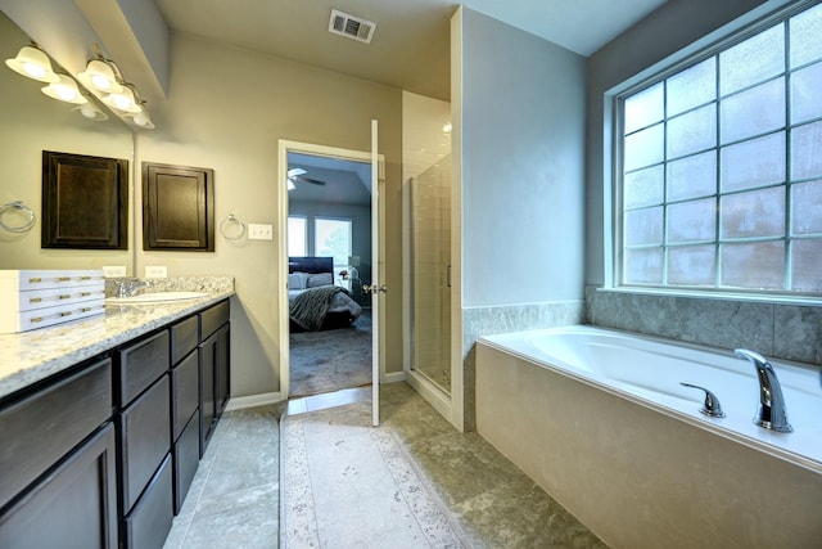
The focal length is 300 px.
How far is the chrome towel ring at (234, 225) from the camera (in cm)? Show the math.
Opposite edges: (232, 213), (232, 241)
Physical size: about 20.1 cm
Size in the image = 241 - 213 = 28 px
Distance = focal length * physical size / size in the image = 300 * 20.1 / 28 = 215.4 cm
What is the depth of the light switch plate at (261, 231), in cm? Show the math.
Opposite edges: (246, 231), (273, 232)
Physical size: about 19.8 cm
Size in the image = sqrt((273 - 246)^2 + (232 - 231)^2) = 27 px
Distance = focal length * physical size / size in the image = 300 * 19.8 / 27 = 220.0 cm
